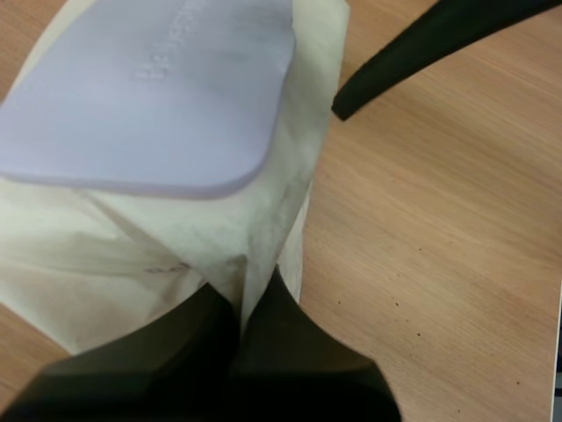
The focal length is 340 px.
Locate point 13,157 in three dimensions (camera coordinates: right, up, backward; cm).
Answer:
(-6.8, 1.3, -8.3)

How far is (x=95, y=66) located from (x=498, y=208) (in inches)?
8.79

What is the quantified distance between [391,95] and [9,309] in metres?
0.242

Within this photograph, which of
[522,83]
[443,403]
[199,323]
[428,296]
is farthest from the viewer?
[522,83]

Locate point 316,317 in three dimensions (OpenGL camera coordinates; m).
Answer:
(0.014, -0.050, -0.158)

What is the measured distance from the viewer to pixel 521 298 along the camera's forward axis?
18.6 centimetres

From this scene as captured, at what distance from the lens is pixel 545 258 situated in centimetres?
20.1

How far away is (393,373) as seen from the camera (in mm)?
154

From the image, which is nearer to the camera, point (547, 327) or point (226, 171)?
point (226, 171)

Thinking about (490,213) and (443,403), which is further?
(490,213)

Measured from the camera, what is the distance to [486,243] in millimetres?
198

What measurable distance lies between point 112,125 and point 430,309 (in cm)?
16.2

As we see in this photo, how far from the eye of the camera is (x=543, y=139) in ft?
0.822

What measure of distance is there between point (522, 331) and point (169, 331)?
0.184 meters

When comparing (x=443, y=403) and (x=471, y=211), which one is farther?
(x=471, y=211)

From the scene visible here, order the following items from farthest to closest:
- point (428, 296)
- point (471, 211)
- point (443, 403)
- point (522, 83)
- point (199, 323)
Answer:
point (522, 83), point (471, 211), point (428, 296), point (443, 403), point (199, 323)

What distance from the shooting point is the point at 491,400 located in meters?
0.157

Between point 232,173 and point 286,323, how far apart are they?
38 millimetres

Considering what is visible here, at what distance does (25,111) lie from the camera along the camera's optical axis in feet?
0.298

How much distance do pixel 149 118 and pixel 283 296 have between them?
61 millimetres

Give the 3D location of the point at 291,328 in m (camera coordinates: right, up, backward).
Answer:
(0.001, -0.027, -0.077)

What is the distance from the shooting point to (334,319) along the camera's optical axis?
0.159m

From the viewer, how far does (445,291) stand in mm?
178
